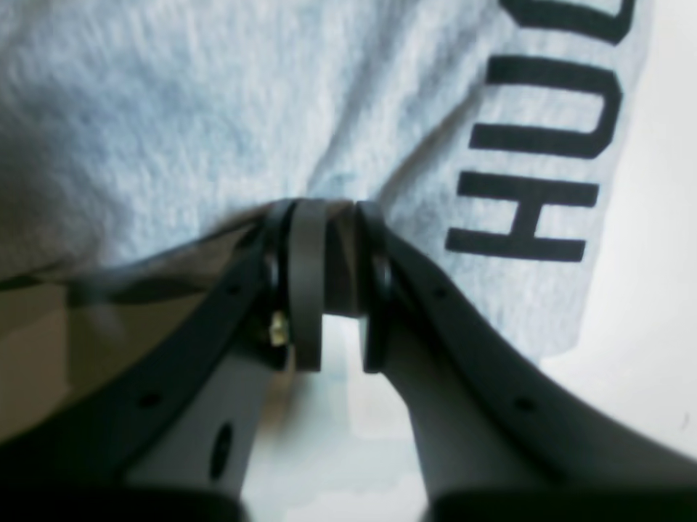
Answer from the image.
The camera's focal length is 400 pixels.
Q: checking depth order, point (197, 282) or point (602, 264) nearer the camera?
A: point (197, 282)
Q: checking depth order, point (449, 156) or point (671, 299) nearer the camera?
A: point (449, 156)
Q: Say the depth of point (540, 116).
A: 4.8 inches
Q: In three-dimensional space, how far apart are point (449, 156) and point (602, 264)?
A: 2.8 inches
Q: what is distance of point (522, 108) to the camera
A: 4.7 inches
